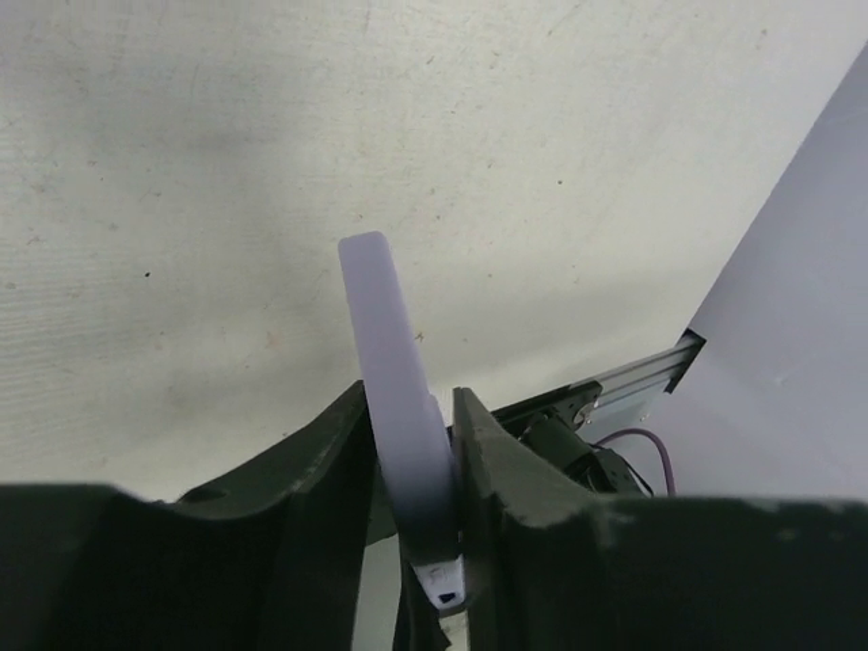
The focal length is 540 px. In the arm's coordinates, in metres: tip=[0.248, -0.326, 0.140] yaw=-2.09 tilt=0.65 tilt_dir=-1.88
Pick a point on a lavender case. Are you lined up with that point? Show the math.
Lavender case: pixel (383, 339)
Where the gripper would land, going straight down: (247, 207)
Error right in the image ≈ -0.012 m, after correcting for the viewing angle (in raw pixels, the point is right of the landing spot)
Error up in the image ≈ 0.036 m, after correcting for the viewing angle (in raw pixels, the point is below the landing spot)
Image right, in the arm's axes = (cos(yaw), sin(yaw)) = (cos(-2.09), sin(-2.09)) = (-0.496, -0.868)
Image up, in the arm's axes = (-sin(yaw), cos(yaw)) = (0.868, -0.496)
Move = error right * image right + error up * image up = -0.012 * (-0.496, -0.868) + 0.036 * (0.868, -0.496) = (0.037, -0.007) m
Target = tip + move = (0.248, -0.326) + (0.037, -0.007) = (0.285, -0.333) m
Length of the move = sqrt(0.037^2 + (-0.007)^2) = 0.038 m
Lined up (within 0.02 m)? 0.038 >= 0.02, so no
